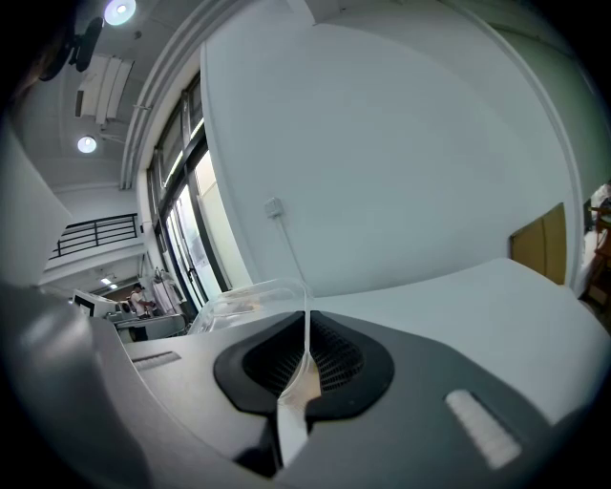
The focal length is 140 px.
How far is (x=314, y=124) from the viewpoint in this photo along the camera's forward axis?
57.8cm

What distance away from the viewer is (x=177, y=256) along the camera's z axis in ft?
7.258

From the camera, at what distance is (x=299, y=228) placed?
72.0 centimetres

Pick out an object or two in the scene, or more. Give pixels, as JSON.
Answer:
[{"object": "clear lid", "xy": [250, 295]}]

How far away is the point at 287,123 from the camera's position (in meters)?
0.629

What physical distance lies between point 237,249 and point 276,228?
0.884 m

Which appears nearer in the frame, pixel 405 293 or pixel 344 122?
pixel 405 293

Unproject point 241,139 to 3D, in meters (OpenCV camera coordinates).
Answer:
(-0.422, -0.663, 0.768)

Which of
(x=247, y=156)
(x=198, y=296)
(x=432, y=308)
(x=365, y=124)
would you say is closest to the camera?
(x=432, y=308)

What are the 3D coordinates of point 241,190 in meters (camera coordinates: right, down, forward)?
(-0.408, -0.324, 0.827)

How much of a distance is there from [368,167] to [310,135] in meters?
0.322

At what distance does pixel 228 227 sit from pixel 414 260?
1601 mm

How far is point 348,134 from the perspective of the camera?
0.532 m

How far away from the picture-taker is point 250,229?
2.761ft

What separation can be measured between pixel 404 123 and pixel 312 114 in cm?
42.6

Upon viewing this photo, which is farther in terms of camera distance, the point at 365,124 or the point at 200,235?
the point at 200,235

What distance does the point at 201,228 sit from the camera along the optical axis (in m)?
1.589

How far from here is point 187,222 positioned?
1813 mm
